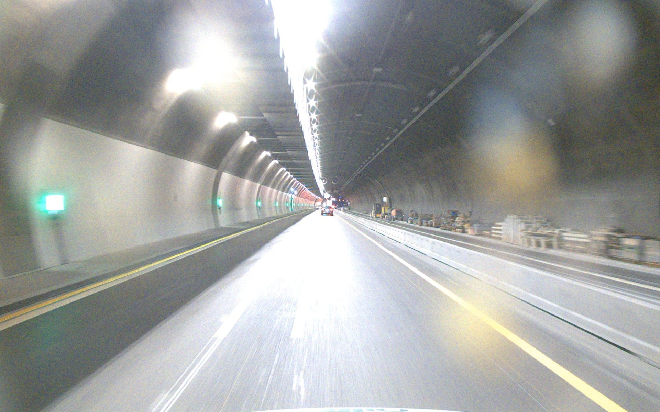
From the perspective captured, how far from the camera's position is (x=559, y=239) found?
23.2 meters

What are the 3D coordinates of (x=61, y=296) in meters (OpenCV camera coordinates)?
(-4.43, 1.45, 8.97)

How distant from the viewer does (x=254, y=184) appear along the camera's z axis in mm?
45858

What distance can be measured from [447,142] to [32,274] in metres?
31.4

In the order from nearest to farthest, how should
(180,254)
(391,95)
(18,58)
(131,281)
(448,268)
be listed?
(18,58), (131,281), (448,268), (180,254), (391,95)

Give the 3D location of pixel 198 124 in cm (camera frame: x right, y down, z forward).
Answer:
(-532, -292, 2161)

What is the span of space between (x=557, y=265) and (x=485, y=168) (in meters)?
19.4

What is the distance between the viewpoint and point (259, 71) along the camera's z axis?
16.4 metres

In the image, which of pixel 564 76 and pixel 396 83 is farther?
pixel 396 83

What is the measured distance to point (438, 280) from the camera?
1175 cm

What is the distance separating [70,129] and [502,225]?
72.8ft

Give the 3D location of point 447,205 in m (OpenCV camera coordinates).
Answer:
(9.83, 0.23, 48.68)

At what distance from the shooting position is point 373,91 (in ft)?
109

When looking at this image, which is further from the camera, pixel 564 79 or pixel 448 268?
pixel 564 79

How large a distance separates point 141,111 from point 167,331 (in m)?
10.7

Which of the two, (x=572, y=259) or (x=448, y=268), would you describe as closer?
(x=448, y=268)

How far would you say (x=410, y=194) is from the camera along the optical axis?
68.3 m

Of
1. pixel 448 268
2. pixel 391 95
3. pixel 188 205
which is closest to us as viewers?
pixel 448 268

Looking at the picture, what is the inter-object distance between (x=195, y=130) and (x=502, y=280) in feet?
49.0

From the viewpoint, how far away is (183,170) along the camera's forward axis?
22999mm

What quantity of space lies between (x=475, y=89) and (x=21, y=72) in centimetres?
2056

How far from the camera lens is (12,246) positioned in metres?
10.4

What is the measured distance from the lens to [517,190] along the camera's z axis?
31.0m
